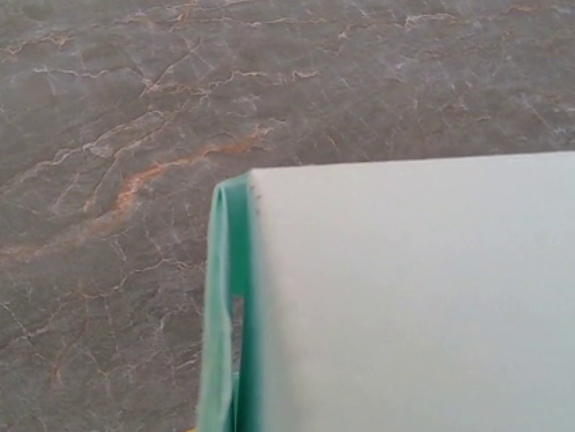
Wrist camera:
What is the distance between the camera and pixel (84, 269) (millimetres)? About 218 millimetres.
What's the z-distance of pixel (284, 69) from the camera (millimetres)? About 303 millimetres from the camera.
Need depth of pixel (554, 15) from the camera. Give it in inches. Approximately 15.6 inches.
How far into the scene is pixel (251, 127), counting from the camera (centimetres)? Roughly 27.8 centimetres from the viewpoint.
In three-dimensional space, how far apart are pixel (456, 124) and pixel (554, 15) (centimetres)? Roughly 14.5 centimetres in a straight line.
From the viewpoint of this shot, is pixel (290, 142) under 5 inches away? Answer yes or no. No
